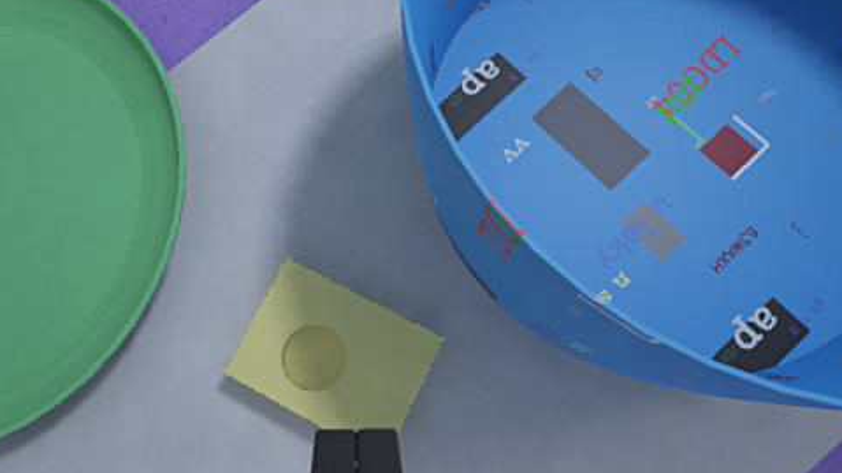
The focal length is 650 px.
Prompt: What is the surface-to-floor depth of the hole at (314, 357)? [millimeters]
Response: 7mm.

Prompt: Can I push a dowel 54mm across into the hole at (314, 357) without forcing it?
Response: No.

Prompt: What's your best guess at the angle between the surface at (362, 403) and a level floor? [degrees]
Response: 0 degrees.

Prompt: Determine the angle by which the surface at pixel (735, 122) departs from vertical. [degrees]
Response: 90 degrees.

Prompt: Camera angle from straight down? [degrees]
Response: 13 degrees.

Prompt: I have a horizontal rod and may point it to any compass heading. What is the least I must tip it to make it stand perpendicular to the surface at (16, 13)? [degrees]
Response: 69 degrees.

